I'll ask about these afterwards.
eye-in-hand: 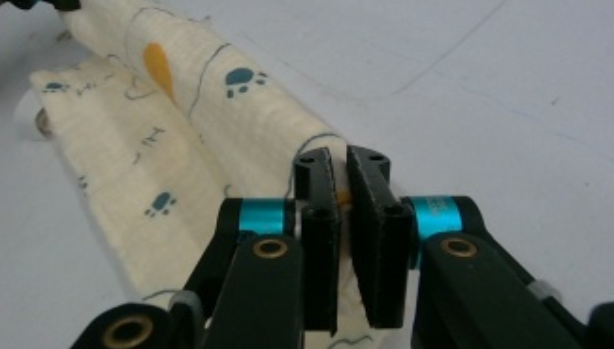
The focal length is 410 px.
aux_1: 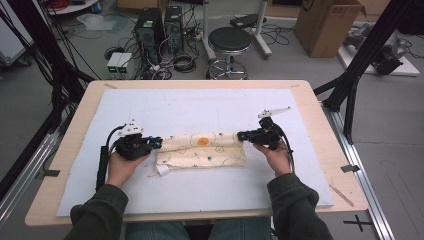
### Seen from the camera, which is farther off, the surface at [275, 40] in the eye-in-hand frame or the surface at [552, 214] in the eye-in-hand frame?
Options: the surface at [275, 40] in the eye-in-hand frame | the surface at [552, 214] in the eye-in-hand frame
the surface at [275, 40] in the eye-in-hand frame

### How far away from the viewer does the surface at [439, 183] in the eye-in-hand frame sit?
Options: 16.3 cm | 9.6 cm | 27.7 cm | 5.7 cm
16.3 cm

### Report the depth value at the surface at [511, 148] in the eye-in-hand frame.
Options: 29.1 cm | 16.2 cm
16.2 cm

